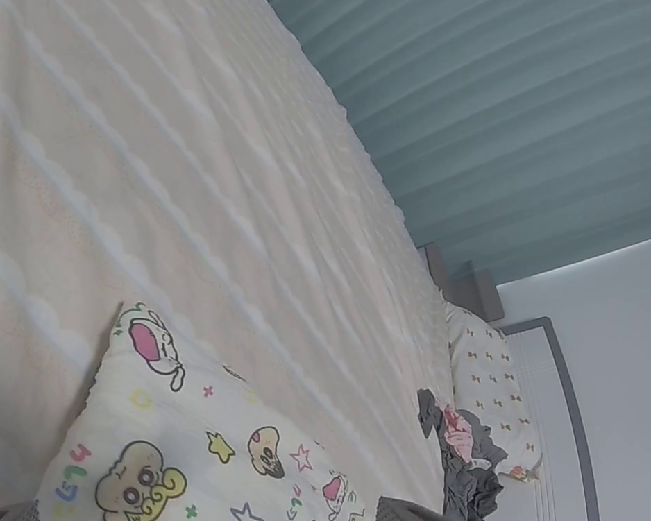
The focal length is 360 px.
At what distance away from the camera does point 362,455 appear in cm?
44.6

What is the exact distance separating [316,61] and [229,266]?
4.214 ft

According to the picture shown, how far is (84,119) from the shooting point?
0.763 feet

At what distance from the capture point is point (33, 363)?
0.450 ft

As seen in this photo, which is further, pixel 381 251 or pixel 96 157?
pixel 381 251

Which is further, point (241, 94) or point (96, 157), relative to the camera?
point (241, 94)

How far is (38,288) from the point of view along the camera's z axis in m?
0.156

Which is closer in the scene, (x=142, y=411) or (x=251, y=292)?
(x=142, y=411)

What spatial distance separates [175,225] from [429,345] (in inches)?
36.46

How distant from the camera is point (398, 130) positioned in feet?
4.975

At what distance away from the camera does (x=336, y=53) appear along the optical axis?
133.6 centimetres

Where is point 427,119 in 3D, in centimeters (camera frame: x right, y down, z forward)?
(42.6, -56.2, 147.9)

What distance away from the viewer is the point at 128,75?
0.302m

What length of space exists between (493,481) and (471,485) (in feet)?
0.324

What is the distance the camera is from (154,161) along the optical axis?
0.289 m

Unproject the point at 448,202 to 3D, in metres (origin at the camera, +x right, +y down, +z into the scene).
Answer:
(0.564, -0.269, 1.705)

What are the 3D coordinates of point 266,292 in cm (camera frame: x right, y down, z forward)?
(-6.0, 3.2, 36.8)

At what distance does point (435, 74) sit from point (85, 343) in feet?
5.002

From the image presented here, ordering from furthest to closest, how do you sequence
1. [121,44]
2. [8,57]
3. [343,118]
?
[343,118], [121,44], [8,57]

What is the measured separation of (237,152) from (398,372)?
0.503 m

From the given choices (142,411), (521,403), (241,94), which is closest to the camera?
(142,411)

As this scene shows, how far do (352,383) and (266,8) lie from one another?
1.052 m

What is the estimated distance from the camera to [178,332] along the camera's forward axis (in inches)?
9.16
